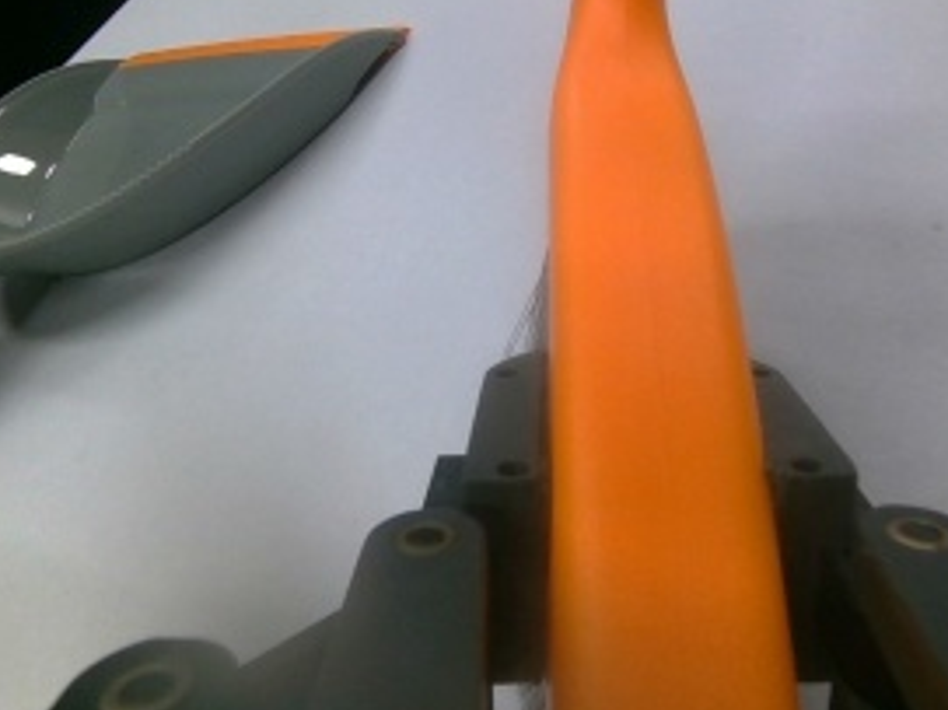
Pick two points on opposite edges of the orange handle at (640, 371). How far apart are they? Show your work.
Real span ≈ 2.1 cm
Edges: (552, 376), (748, 367)
Apparent span = √((748 - 552)² + (376 - 367)²) = 196 px
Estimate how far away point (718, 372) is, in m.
0.08
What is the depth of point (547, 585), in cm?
7.7
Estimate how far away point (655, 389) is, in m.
0.08
